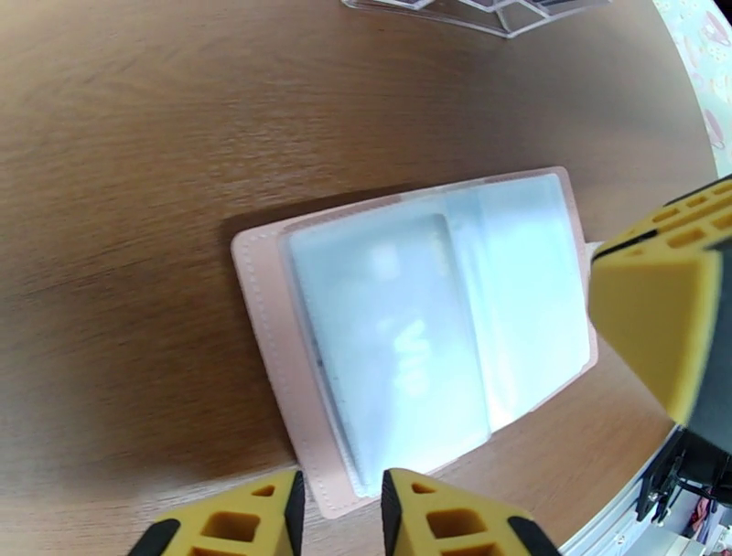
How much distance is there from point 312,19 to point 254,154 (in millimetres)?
63

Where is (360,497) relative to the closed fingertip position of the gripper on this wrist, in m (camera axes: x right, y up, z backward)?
(0.002, -0.029, -0.036)

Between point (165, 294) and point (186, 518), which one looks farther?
point (165, 294)

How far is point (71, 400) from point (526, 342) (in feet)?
0.568

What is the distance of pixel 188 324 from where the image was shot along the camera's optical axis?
11.1 centimetres

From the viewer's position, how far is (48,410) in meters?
0.094

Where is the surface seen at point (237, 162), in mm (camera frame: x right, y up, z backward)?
(-36, 40, -115)

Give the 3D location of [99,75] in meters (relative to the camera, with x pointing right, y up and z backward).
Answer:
(-0.089, 0.075, -0.097)

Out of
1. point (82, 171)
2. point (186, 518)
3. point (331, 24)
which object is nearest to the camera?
point (186, 518)

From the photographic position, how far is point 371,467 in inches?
4.92

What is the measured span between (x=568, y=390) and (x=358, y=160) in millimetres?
146

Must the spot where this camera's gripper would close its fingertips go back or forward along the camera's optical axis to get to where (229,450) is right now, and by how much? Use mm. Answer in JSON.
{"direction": "forward", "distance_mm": 25}

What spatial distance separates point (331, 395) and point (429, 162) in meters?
0.090

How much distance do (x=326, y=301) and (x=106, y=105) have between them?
0.335 feet

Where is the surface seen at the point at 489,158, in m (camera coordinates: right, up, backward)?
(0.058, 0.053, -0.145)

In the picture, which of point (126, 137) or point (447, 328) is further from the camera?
point (447, 328)

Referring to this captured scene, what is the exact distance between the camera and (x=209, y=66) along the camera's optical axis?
0.361 feet

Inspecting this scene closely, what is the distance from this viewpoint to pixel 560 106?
161 mm

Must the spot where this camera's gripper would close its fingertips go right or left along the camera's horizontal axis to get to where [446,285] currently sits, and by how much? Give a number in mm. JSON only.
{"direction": "right", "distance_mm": 32}

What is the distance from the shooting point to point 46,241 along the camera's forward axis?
0.310 feet

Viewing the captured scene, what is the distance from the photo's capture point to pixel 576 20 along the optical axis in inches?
6.81

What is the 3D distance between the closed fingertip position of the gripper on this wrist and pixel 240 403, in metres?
0.047

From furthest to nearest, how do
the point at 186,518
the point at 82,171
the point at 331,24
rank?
the point at 331,24 > the point at 82,171 > the point at 186,518

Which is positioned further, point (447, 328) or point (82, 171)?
point (447, 328)

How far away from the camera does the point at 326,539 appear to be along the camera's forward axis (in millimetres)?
126

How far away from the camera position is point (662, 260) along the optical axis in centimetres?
5.4

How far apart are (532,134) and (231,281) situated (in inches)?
5.68
